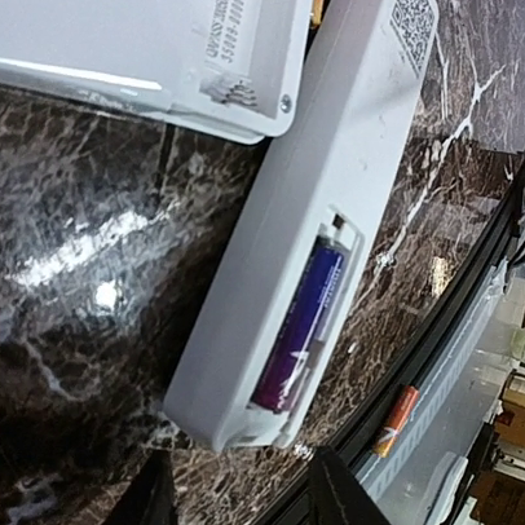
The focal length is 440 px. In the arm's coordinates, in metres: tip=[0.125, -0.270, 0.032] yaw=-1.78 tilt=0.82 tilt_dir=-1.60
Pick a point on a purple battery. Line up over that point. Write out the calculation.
Purple battery: at (323, 269)
Spot straight below the gripper: (180, 424)
Error right in the image ≈ 0.034 m
Error up in the image ≈ 0.039 m
Image right, in the arm's axes = (cos(yaw), sin(yaw)) = (cos(-1.78), sin(-1.78)) = (-0.208, -0.978)
Image up, in the arm's axes = (-sin(yaw), cos(yaw)) = (0.978, -0.208)
Move = error right × image right + error up × image up = 0.034 × (-0.208, -0.978) + 0.039 × (0.978, -0.208) = (0.031, -0.041) m
Target = tip + move = (0.125, -0.270) + (0.031, -0.041) = (0.156, -0.311) m
Distance to move = √(0.031² + (-0.041)²) = 0.051 m
Lined up before moving (within 0.02 m)? 0.051 ≥ 0.02, so no
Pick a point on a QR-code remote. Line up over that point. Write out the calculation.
QR-code remote: at (413, 20)
Spot straight below the gripper: (180, 424)
Error right in the image ≈ 0.075 m
Error up in the image ≈ 0.105 m
Image right, in the arm's axes = (cos(yaw), sin(yaw)) = (cos(-1.78), sin(-1.78)) = (-0.208, -0.978)
Image up, in the arm's axes = (-sin(yaw), cos(yaw)) = (0.978, -0.208)
Move = error right × image right + error up × image up = 0.075 × (-0.208, -0.978) + 0.105 × (0.978, -0.208) = (0.087, -0.095) m
Target = tip + move = (0.125, -0.270) + (0.087, -0.095) = (0.212, -0.365) m
Distance to move = √(0.087² + (-0.095)²) = 0.129 m
Lined up before moving (within 0.02 m)? 0.129 ≥ 0.02, so no
